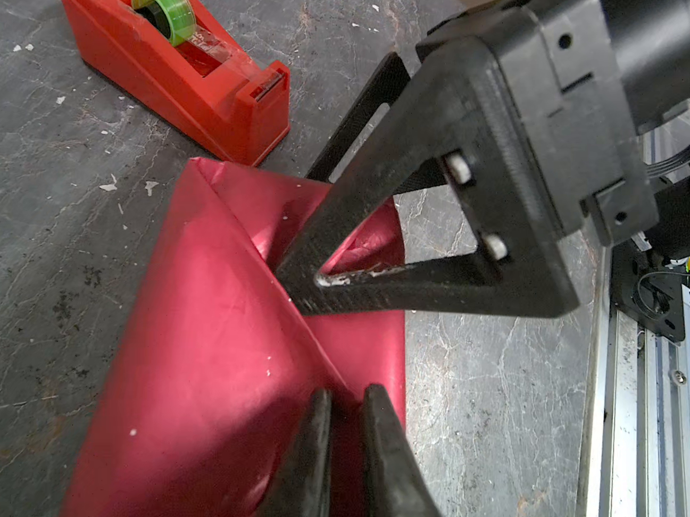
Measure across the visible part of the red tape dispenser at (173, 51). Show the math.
True size ≈ 7.6 cm
Edges: (137, 98), (206, 9)
Size in the image = √((206 - 137)² + (98 - 9)²) = 113 px
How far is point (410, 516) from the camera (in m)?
0.060
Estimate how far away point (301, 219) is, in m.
0.115
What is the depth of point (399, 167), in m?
0.081
